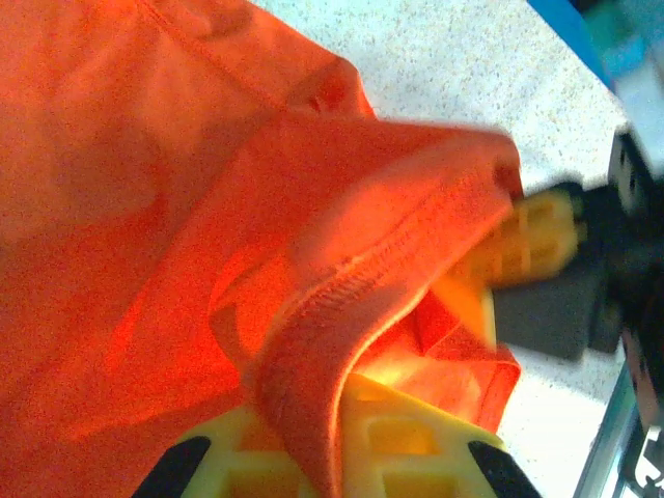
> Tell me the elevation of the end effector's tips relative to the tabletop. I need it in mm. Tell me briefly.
The tips are 170mm up.
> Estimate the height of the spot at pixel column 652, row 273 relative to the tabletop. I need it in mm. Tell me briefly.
Its height is 176mm.
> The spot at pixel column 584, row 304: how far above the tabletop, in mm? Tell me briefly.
Its height is 161mm.
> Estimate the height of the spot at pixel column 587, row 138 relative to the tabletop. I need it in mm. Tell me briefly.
It's 0mm up.
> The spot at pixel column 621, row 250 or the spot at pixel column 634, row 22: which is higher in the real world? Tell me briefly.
It's the spot at pixel column 634, row 22.
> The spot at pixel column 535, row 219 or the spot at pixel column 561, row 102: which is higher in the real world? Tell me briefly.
It's the spot at pixel column 535, row 219.
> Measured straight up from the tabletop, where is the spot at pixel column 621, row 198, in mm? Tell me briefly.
Its height is 167mm.
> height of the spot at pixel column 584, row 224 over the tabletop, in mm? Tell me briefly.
It's 164mm up.
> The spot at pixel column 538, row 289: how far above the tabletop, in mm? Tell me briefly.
It's 156mm up.
